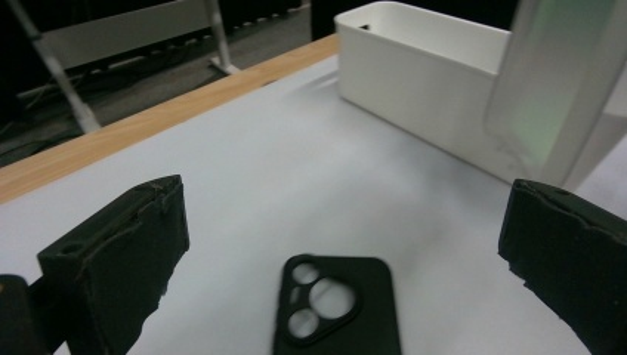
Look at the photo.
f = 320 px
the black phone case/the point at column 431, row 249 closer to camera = the black phone case
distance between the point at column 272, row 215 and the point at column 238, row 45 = 2.102 m
